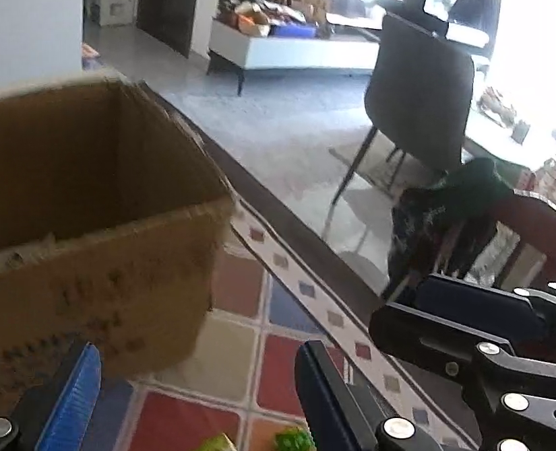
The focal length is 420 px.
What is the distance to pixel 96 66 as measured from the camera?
71.01 inches

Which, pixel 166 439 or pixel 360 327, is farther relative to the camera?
pixel 360 327

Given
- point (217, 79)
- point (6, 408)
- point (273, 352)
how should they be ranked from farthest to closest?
1. point (217, 79)
2. point (273, 352)
3. point (6, 408)

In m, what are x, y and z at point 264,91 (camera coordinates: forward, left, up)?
(2.541, 0.064, 0.849)

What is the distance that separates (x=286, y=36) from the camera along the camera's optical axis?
7.515ft

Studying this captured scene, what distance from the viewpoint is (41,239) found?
296 mm

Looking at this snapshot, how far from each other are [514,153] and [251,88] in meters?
1.611

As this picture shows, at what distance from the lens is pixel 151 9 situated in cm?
306.5

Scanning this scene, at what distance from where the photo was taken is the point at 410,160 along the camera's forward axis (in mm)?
2211

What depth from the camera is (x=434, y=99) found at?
3.854 feet

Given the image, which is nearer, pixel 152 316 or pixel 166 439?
pixel 152 316

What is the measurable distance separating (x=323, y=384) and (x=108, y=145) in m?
0.257

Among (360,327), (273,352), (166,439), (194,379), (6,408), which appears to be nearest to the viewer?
(6,408)

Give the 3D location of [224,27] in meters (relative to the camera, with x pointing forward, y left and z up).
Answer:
(2.243, 0.275, 1.173)

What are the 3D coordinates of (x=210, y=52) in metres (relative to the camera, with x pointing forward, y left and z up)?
(2.458, 0.392, 1.107)

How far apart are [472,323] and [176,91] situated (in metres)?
2.367

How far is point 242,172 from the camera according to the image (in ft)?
1.555

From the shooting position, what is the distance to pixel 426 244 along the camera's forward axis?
0.570 m

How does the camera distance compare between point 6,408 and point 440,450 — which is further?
point 6,408

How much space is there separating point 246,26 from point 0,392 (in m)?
2.287

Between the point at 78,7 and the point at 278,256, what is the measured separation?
49.61 inches

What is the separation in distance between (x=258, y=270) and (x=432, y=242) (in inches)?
12.16

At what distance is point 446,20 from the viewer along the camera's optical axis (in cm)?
306.9
